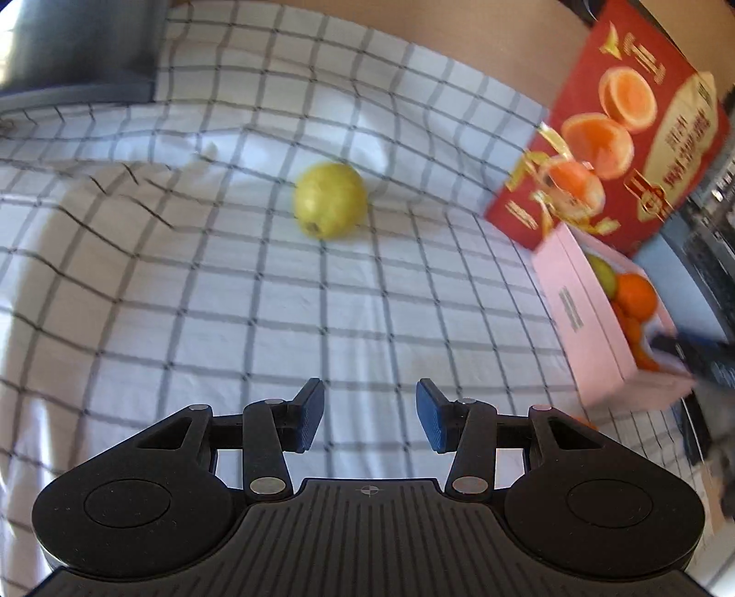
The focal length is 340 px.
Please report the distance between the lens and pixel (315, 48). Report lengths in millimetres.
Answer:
281 mm or so.
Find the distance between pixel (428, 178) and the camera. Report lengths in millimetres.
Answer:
Pixel (428, 178) sits about 343 mm away.
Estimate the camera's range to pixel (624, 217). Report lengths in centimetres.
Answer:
Depth: 33.1 cm.
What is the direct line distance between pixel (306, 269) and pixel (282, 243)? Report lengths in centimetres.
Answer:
Roughly 3.2 cm.
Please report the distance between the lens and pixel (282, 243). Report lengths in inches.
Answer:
I'd say 10.3 in.
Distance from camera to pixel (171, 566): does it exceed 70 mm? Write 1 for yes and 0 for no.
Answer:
0
